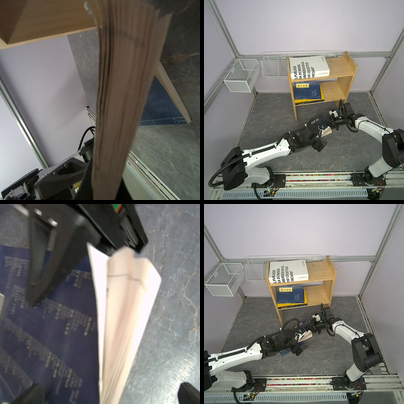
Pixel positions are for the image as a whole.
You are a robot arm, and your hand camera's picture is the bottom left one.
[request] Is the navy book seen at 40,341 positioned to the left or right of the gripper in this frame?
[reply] left
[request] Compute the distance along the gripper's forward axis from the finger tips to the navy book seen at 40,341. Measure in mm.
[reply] 29 millimeters
